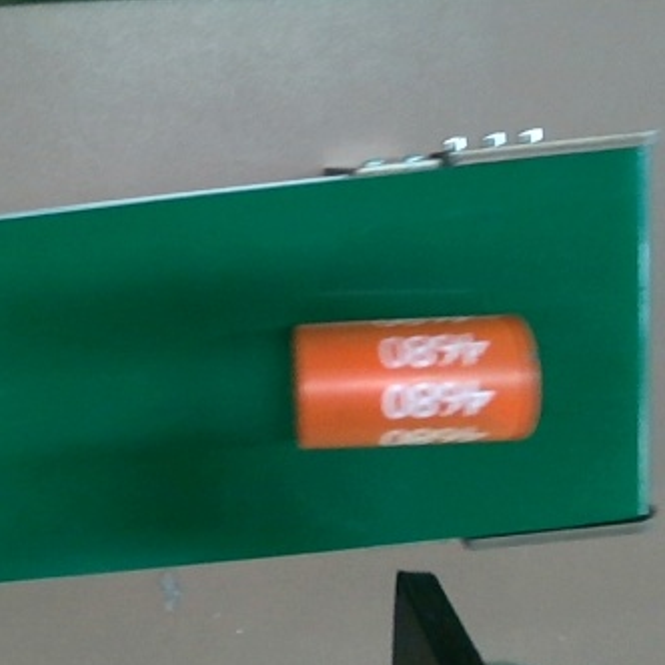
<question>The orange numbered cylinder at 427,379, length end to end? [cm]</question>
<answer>8.5 cm</answer>
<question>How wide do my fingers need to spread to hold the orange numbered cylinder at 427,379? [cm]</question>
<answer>4.3 cm</answer>
